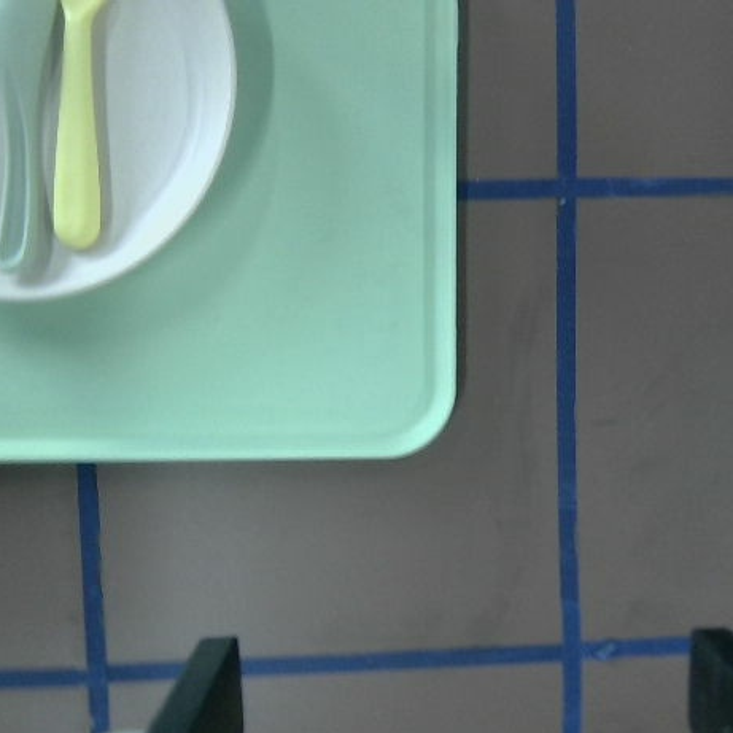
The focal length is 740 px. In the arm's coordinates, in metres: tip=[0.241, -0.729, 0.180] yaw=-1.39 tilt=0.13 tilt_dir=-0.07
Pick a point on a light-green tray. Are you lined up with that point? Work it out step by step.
Light-green tray: pixel (286, 333)
Spot straight below the gripper: (420, 506)
Error right in the picture ≈ -0.064 m
Error up in the picture ≈ 0.089 m
Picture right, in the arm's axes = (cos(yaw), sin(yaw)) = (cos(-1.39), sin(-1.39)) = (0.180, -0.984)
Picture up, in the arm's axes = (-sin(yaw), cos(yaw)) = (0.984, 0.180)
Move = error right × picture right + error up × picture up = -0.064 × (0.180, -0.984) + 0.089 × (0.984, 0.180) = (0.076, 0.079) m
Goal = tip + move = (0.241, -0.729) + (0.076, 0.079) = (0.317, -0.650) m
Distance to move = √(0.076² + 0.079²) = 0.110 m
Lined up (within 0.02 m)? 0.110 ≥ 0.02, so no
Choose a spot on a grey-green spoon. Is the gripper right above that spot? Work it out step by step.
Grey-green spoon: pixel (15, 27)
Spot straight below the gripper: (420, 506)
Error right in the picture ≈ -0.179 m
Error up in the picture ≈ 0.227 m
Picture right, in the arm's axes = (cos(yaw), sin(yaw)) = (cos(-1.39), sin(-1.39)) = (0.180, -0.984)
Picture up, in the arm's axes = (-sin(yaw), cos(yaw)) = (0.984, 0.180)
Move = error right × picture right + error up × picture up = -0.179 × (0.180, -0.984) + 0.227 × (0.984, 0.180) = (0.191, 0.217) m
Goal = tip + move = (0.241, -0.729) + (0.191, 0.217) = (0.432, -0.512) m
Distance to move = √(0.191² + 0.217²) = 0.289 m
Lined up (within 0.02 m)? 0.289 ≥ 0.02, so no
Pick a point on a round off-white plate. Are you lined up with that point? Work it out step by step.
Round off-white plate: pixel (167, 88)
Spot straight below the gripper: (420, 506)
Error right in the picture ≈ -0.115 m
Error up in the picture ≈ 0.203 m
Picture right, in the arm's axes = (cos(yaw), sin(yaw)) = (cos(-1.39), sin(-1.39)) = (0.180, -0.984)
Picture up, in the arm's axes = (-sin(yaw), cos(yaw)) = (0.984, 0.180)
Move = error right × picture right + error up × picture up = -0.115 × (0.180, -0.984) + 0.203 × (0.984, 0.180) = (0.179, 0.150) m
Goal = tip + move = (0.241, -0.729) + (0.179, 0.150) = (0.420, -0.579) m
Distance to move = √(0.179² + 0.150²) = 0.234 m
Lined up (within 0.02 m)? 0.234 ≥ 0.02, so no
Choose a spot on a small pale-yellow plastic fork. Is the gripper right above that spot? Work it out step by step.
Small pale-yellow plastic fork: pixel (78, 175)
Spot straight below the gripper: (420, 506)
Error right in the picture ≈ -0.155 m
Error up in the picture ≈ 0.162 m
Picture right, in the arm's axes = (cos(yaw), sin(yaw)) = (cos(-1.39), sin(-1.39)) = (0.180, -0.984)
Picture up, in the arm's axes = (-sin(yaw), cos(yaw)) = (0.984, 0.180)
Move = error right × picture right + error up × picture up = -0.155 × (0.180, -0.984) + 0.162 × (0.984, 0.180) = (0.132, 0.182) m
Goal = tip + move = (0.241, -0.729) + (0.132, 0.182) = (0.373, -0.547) m
Distance to move = √(0.132² + 0.182²) = 0.225 m
Lined up (within 0.02 m)? 0.225 ≥ 0.02, so no
